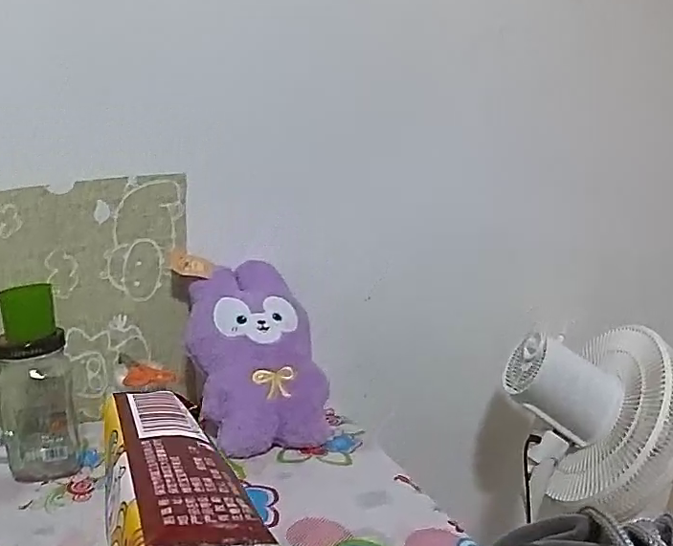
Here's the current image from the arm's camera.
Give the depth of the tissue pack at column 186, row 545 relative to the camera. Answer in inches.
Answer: Roughly 2.9in from the viewpoint.
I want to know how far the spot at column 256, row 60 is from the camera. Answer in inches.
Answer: I'd say 26.3in.
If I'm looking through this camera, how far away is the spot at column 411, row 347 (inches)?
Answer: About 31.9in from the camera.
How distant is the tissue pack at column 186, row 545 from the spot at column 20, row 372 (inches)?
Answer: Looks like 18.9in.
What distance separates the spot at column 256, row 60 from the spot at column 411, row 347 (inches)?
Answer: approx 16.6in
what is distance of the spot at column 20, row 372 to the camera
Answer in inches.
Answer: Depth: 18.6in.
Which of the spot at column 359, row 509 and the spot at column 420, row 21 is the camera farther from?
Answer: Looks like the spot at column 420, row 21.
